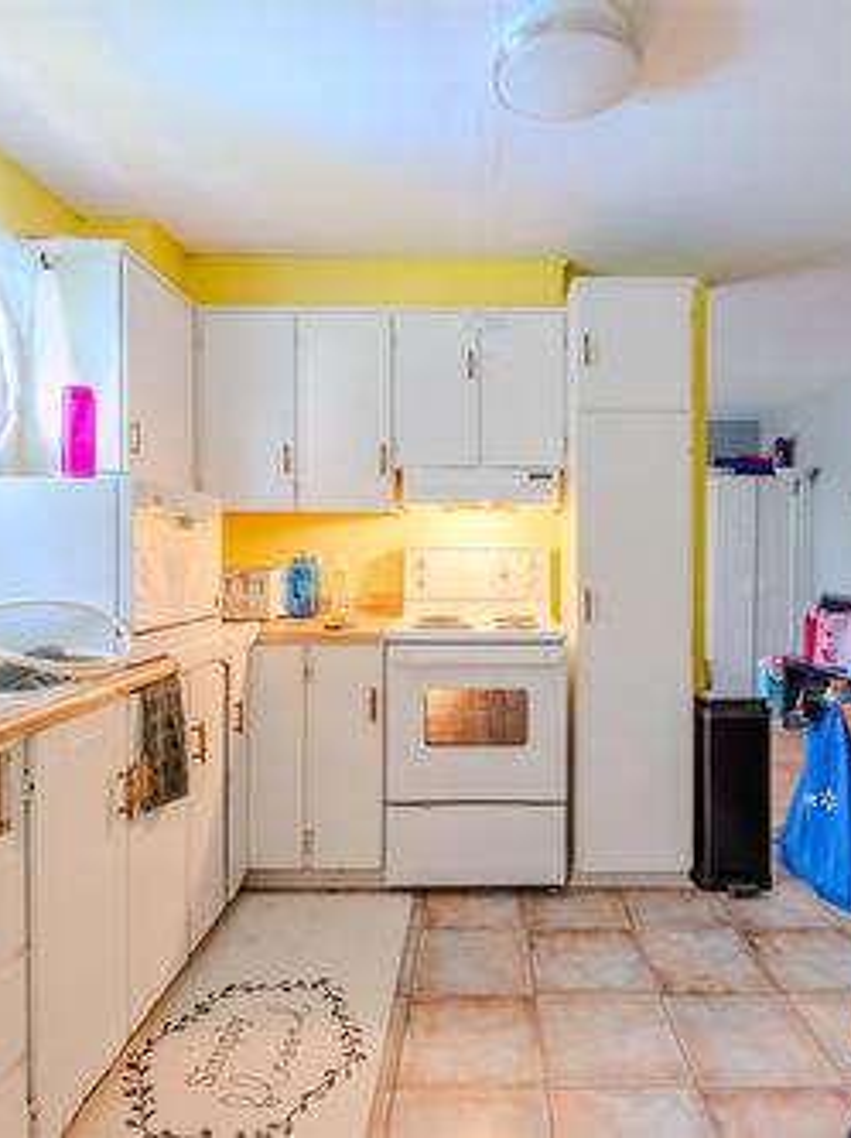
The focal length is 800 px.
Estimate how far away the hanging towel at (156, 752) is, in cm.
209.4
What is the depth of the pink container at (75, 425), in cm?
245.9
